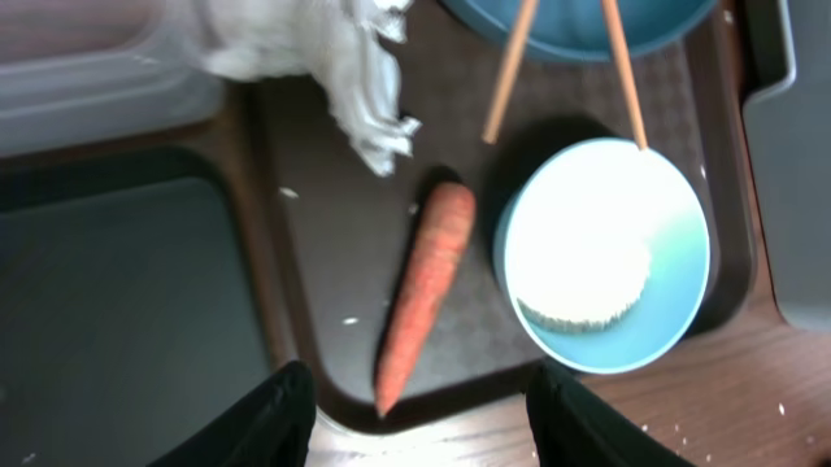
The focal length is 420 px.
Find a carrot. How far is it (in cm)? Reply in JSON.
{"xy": [443, 234], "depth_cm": 21.7}
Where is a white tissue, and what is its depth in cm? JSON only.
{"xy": [287, 36], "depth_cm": 19.6}
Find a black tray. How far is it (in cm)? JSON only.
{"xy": [344, 226], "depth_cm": 23.2}
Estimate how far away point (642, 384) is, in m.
0.277
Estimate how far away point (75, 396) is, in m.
0.205
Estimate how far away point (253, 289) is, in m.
0.222
